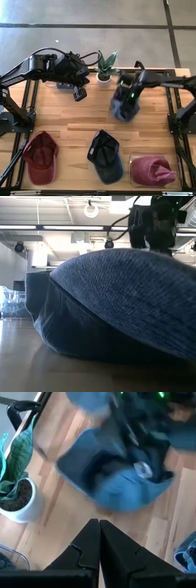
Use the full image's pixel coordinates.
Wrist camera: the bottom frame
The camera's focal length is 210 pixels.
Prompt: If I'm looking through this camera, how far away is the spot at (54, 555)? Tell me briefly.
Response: 0.442 metres, roughly.

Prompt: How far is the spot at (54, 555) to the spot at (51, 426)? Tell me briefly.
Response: Just about 0.348 metres.

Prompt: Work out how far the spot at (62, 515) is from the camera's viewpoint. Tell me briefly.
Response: Approximately 0.477 metres.

